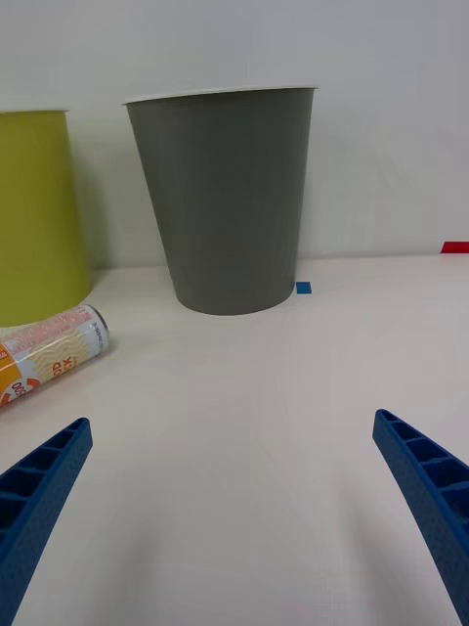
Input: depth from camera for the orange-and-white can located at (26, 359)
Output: Roughly 12.6 in
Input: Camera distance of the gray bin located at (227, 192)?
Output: Roughly 14.7 in
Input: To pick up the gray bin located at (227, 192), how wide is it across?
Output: Roughly 6.5 in
